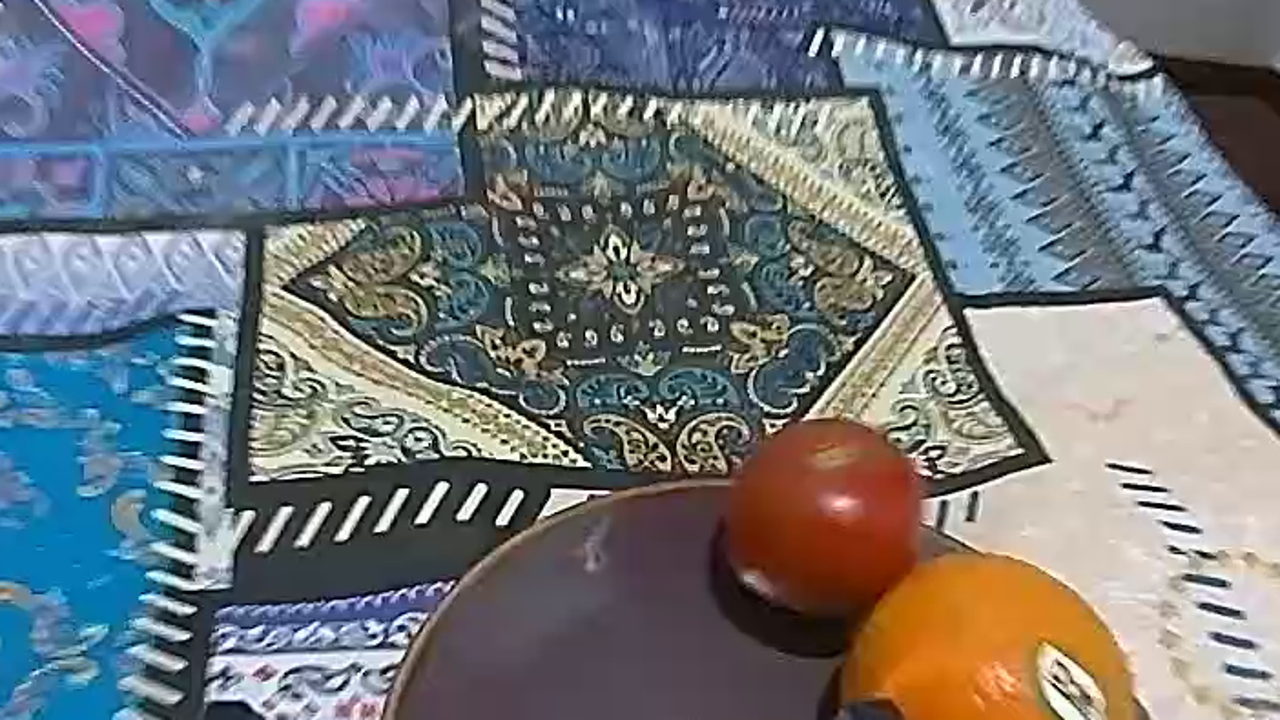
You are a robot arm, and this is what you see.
I'm about to grab the tomato @ x=823, y=507. How wide is it?
roughly 4.5 centimetres
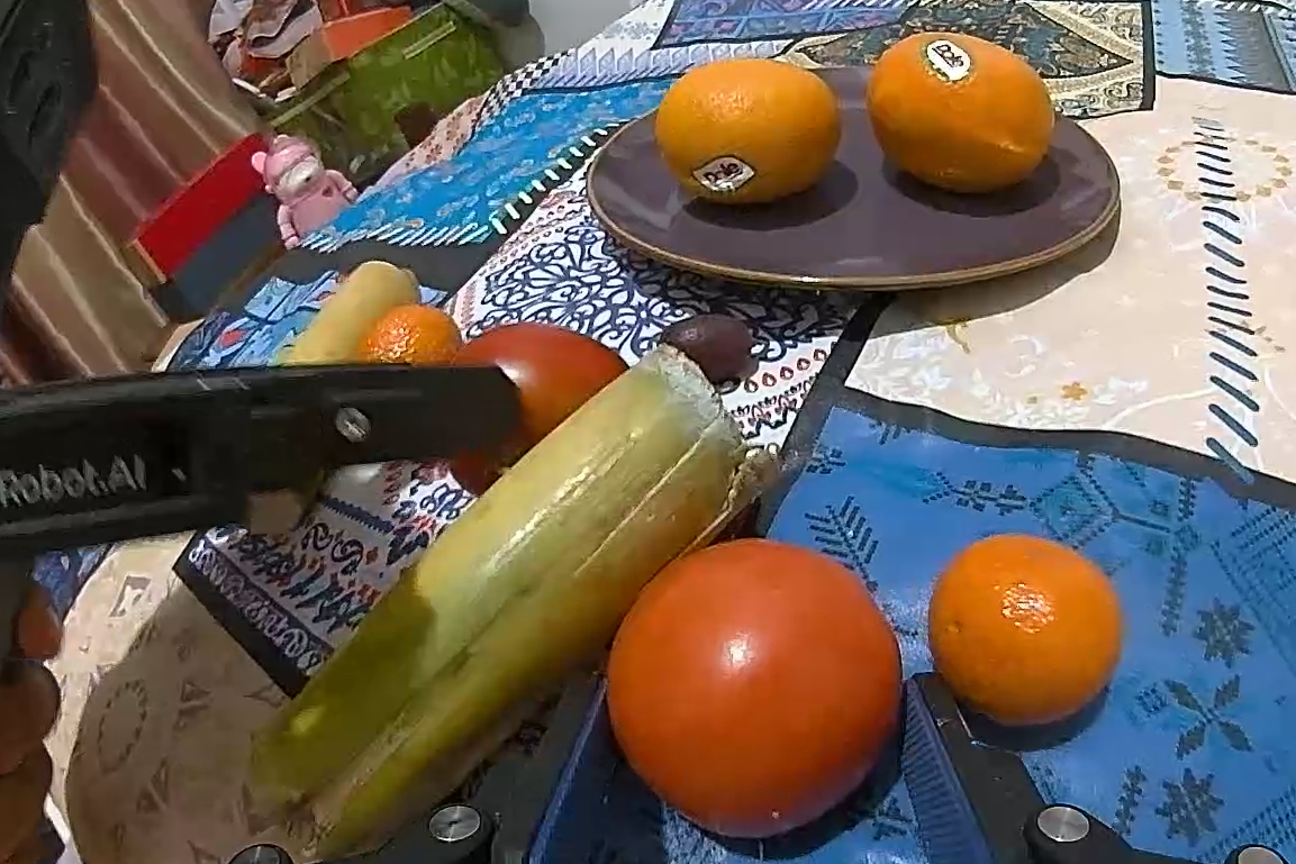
I'm about to grab the red tomato-like fruit @ x=757, y=673. How wide is it?
roughly 4.4 centimetres
